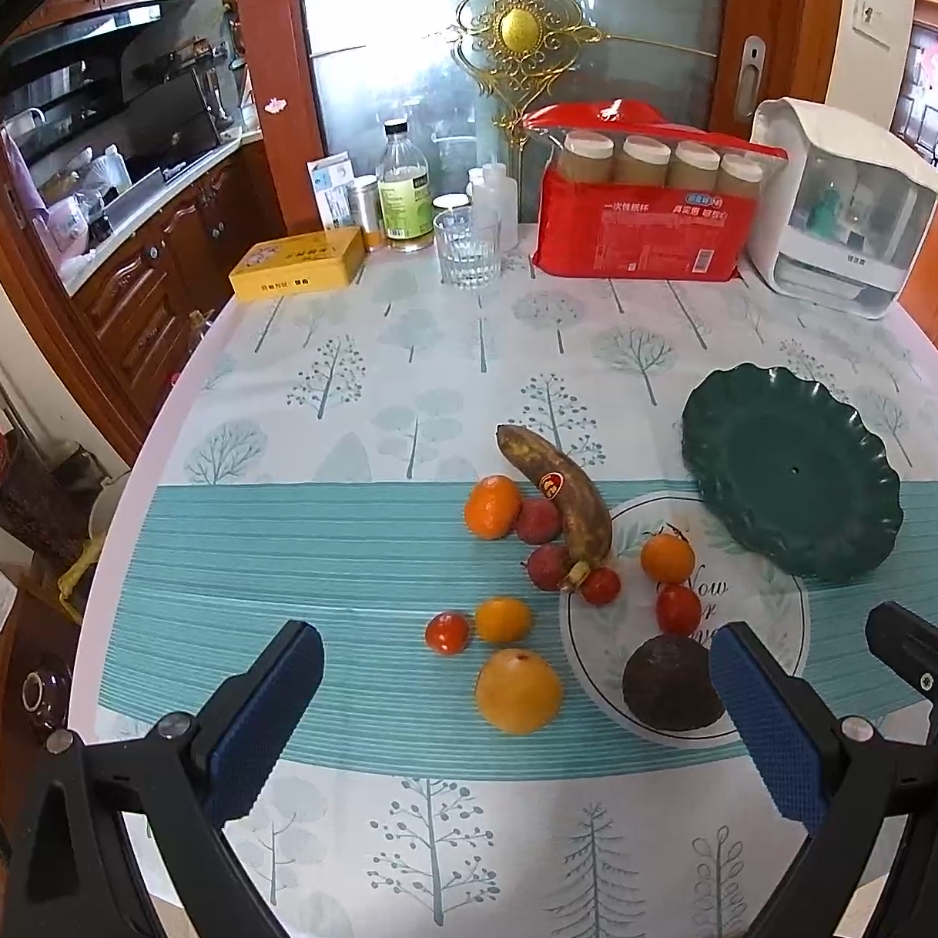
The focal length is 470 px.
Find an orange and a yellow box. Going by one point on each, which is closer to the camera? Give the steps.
Orange: pixel (494, 504), depth ≈ 33.5 cm
Yellow box: pixel (314, 261), depth ≈ 53.2 cm
Comparison: 33.5 < 53.2
Closer to the camera: orange
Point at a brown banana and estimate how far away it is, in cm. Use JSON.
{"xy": [554, 474], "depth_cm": 35.5}
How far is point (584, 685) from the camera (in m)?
0.299
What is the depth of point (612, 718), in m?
0.285
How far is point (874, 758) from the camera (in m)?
0.054
